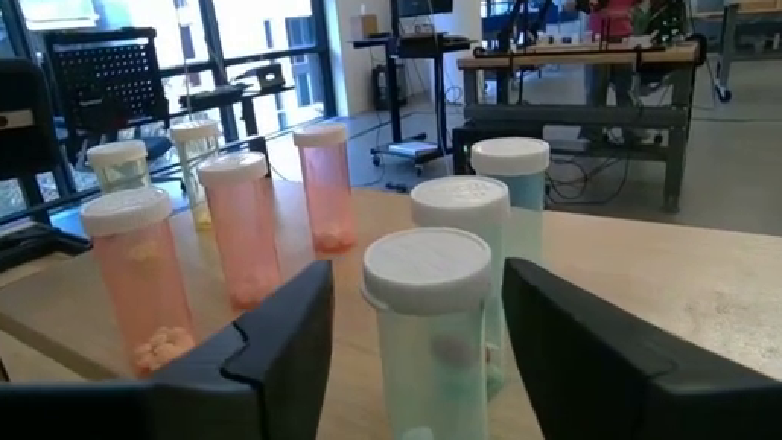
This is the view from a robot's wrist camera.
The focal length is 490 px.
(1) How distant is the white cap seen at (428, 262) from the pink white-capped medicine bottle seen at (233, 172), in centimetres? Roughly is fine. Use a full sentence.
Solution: A straight line from the pink white-capped medicine bottle seen at (233, 172) to the white cap seen at (428, 262) would be 11 cm long.
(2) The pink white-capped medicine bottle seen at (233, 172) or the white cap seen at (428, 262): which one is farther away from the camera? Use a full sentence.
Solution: Depth comparison of the pink white-capped medicine bottle seen at (233, 172) and the white cap seen at (428, 262): the farther is the pink white-capped medicine bottle.
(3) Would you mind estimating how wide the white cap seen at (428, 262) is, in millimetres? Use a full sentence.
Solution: The white cap seen at (428, 262) is roughly 26 mm across.
